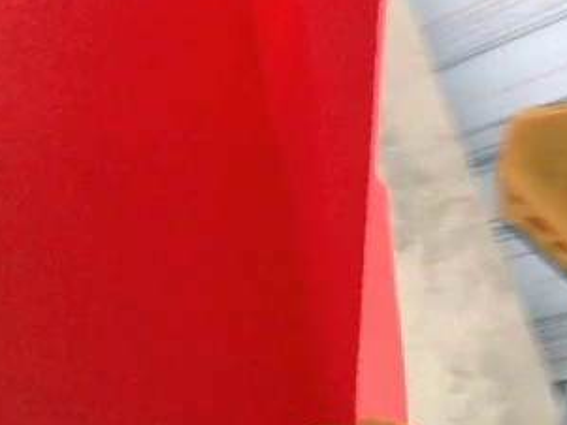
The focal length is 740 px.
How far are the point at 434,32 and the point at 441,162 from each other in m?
0.16

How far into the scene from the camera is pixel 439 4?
2.326ft

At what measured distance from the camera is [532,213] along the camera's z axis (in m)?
0.19

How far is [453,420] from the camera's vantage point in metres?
0.51

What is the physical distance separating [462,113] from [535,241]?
550 millimetres

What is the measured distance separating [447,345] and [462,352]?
0.083 ft

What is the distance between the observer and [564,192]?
187 millimetres

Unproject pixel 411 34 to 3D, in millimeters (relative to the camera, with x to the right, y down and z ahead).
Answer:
(119, -164, 666)

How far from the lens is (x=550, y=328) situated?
739 mm

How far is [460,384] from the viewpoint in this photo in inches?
21.06

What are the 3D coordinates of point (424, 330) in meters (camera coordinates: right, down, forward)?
(0.100, 0.083, 0.514)

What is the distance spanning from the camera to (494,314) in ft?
2.07

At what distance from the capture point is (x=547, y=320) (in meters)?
0.74

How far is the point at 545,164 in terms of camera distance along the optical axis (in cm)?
18.4

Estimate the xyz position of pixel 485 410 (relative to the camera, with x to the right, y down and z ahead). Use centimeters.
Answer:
(15.5, 15.2, 55.6)

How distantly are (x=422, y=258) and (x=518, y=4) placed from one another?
0.29 metres
